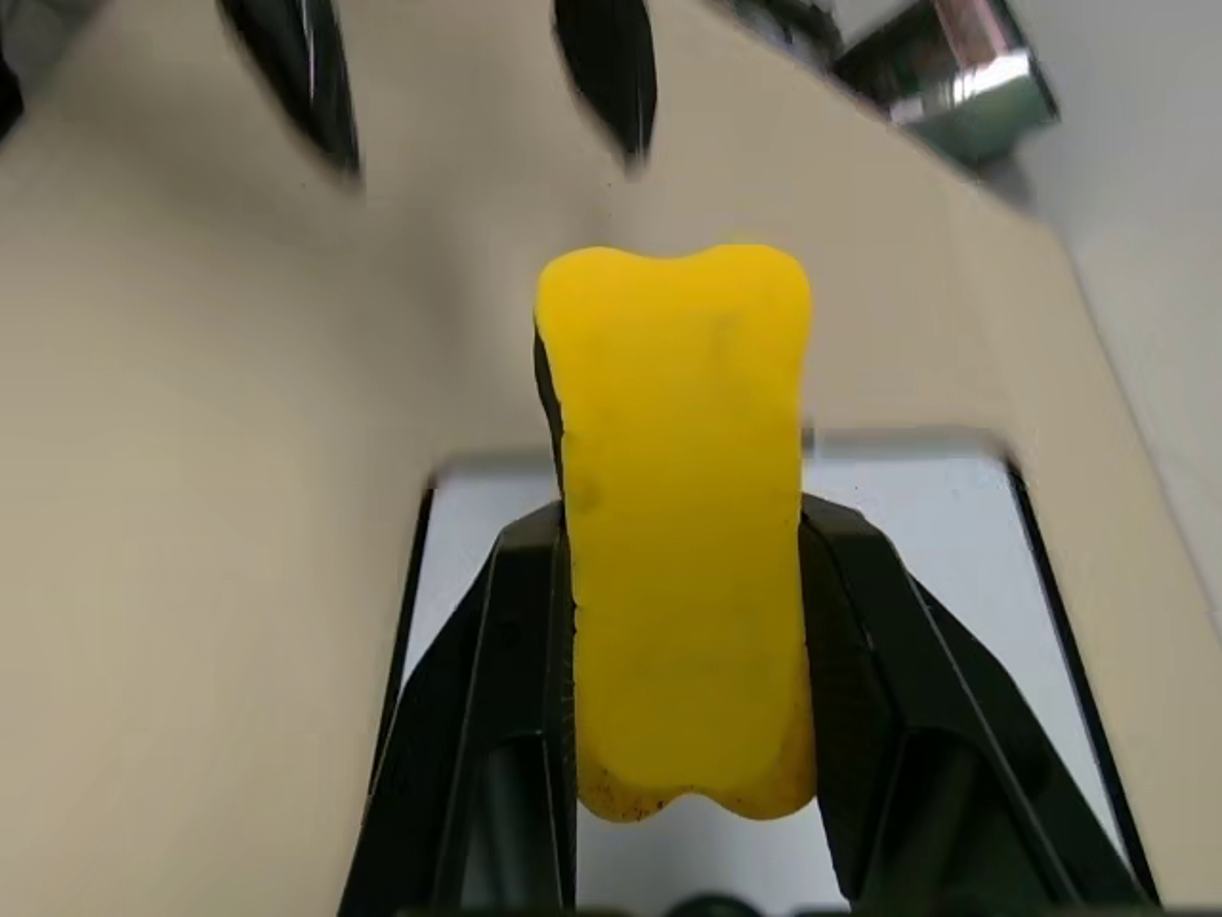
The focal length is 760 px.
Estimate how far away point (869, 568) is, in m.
0.07
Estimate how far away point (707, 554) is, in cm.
8.0
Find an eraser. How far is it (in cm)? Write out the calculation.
Position in the image: (678, 526)
Edge pixels: (673, 259), (680, 796)
Size in the image = √((680 - 673)² + (796 - 259)²) = 537 px
Physical size ≈ 5.9 cm
Depth = focal length × physical size / size in the image = 760 × 5.9 / 537 = 8.4 cm
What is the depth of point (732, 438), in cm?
8.3
